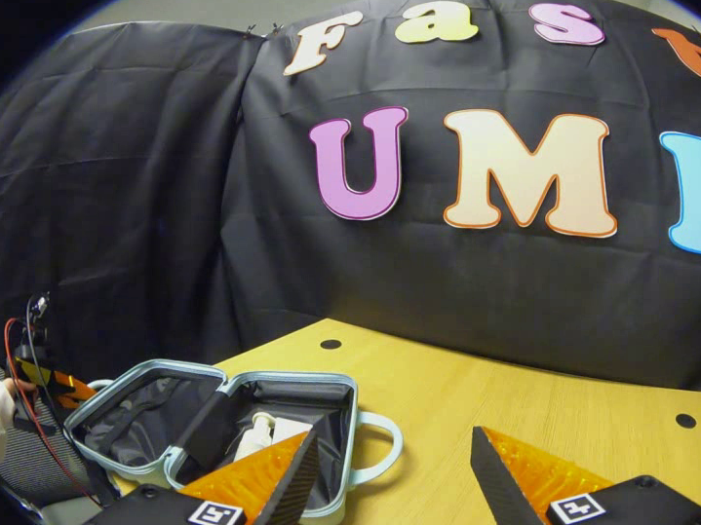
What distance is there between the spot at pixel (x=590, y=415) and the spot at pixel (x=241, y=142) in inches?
56.9 inches
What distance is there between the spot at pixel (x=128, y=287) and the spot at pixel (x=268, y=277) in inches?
19.8 inches
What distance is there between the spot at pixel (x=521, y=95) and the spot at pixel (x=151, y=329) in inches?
51.7 inches
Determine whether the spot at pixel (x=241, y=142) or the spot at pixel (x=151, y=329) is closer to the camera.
The spot at pixel (x=151, y=329)
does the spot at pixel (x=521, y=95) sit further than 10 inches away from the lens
Yes
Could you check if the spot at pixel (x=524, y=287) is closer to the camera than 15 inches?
No
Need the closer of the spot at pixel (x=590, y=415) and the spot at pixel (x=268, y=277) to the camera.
The spot at pixel (x=590, y=415)
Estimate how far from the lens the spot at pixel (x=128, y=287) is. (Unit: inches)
32.2 inches
